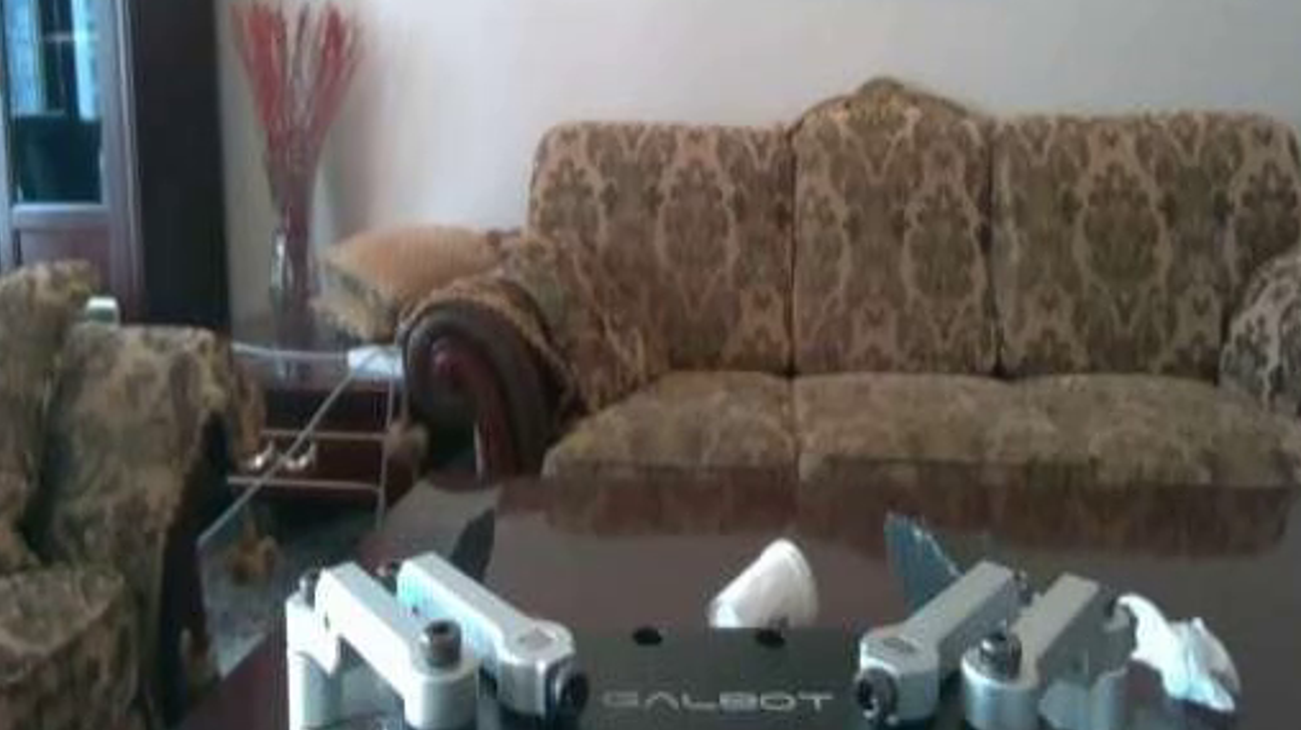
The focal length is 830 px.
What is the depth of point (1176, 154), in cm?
215.0
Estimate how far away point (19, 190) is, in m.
2.517
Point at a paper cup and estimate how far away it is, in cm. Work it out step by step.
Location: (769, 587)
Endpoints: (728, 584), (815, 584)
Span in pixels = 815 − 728 = 87 px
True span ≈ 8.8 cm
Distance = focal length × true span ÷ span in pixels = 830 × 8.8 ÷ 87 = 84.0 cm
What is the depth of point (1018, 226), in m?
2.200
